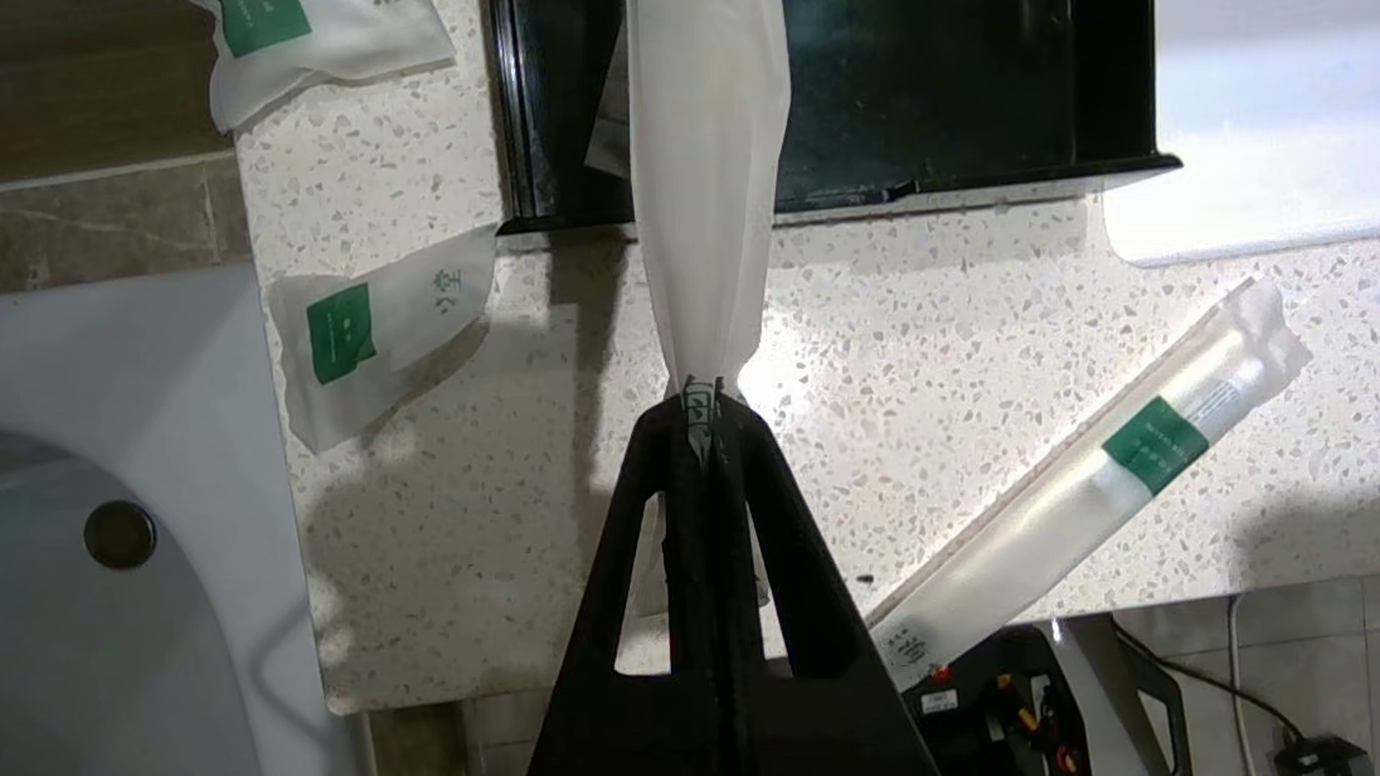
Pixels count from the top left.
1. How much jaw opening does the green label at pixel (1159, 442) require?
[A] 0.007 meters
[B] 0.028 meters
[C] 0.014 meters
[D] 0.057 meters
B
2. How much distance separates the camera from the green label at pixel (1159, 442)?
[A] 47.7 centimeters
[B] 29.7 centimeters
B
